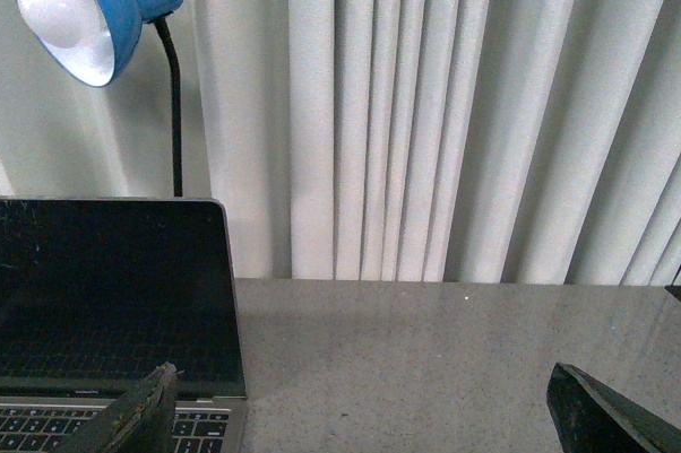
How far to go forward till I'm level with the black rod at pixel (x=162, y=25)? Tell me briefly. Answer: Approx. 407 mm.
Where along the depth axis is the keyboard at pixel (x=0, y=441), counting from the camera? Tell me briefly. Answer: Close to 385 mm.
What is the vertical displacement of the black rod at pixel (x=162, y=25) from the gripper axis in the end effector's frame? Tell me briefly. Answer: Around 65 mm up, I think.
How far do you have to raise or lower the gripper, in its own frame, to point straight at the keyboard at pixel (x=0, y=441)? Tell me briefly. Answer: You need 246 mm down.
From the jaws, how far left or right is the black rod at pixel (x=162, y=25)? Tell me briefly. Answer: 158 mm to the left, roughly.
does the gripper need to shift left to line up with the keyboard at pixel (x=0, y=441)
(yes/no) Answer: yes
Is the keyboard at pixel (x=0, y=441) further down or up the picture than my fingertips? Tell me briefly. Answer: The keyboard at pixel (x=0, y=441) is further down in the picture.
